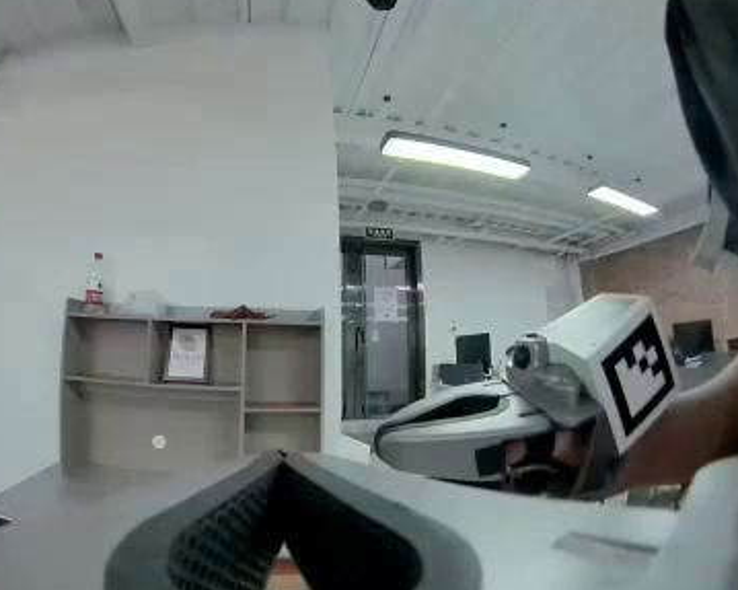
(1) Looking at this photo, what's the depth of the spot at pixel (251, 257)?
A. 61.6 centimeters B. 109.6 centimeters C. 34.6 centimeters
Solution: B
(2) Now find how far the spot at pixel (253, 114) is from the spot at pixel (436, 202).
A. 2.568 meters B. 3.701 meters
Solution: A
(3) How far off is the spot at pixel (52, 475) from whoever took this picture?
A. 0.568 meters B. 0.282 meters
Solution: A
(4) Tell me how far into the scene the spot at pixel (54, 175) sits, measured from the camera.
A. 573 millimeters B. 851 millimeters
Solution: B
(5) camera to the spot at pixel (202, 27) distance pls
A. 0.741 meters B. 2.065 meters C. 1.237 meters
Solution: C
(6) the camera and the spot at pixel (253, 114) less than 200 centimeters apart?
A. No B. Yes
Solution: B
